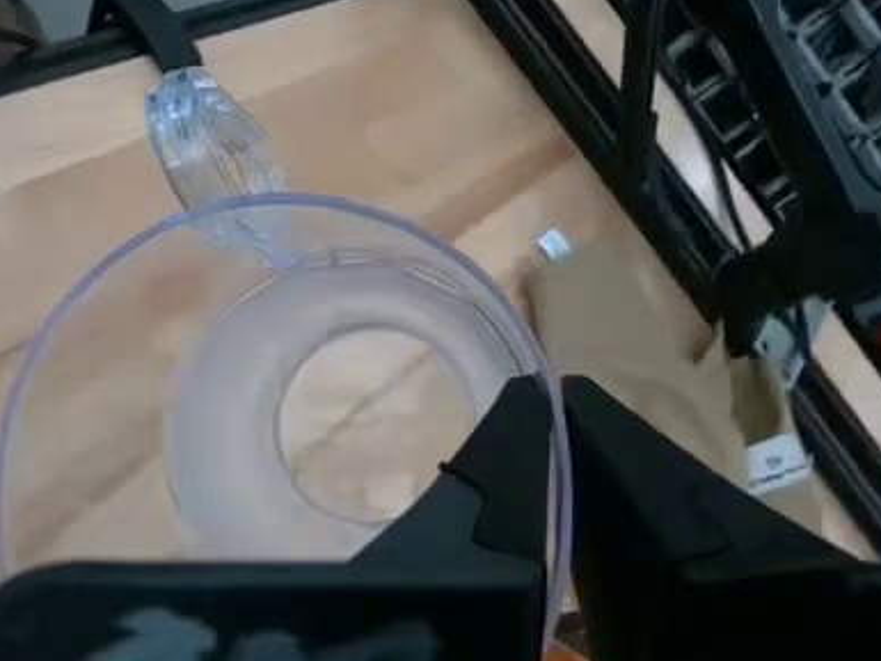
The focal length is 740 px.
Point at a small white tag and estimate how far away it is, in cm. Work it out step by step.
Location: (776, 456)
Opposite edges: (750, 471), (804, 453)
Span in pixels = √((804 - 750)² + (471 - 453)²) = 57 px
Real span ≈ 4.1 cm
Depth = focal length × real span / span in pixels = 740 × 4.1 / 57 = 53.2 cm
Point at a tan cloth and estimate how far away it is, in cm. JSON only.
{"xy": [710, 401], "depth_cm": 53.9}
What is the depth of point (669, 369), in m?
0.531
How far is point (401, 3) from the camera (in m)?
0.549
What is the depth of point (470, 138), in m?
0.533
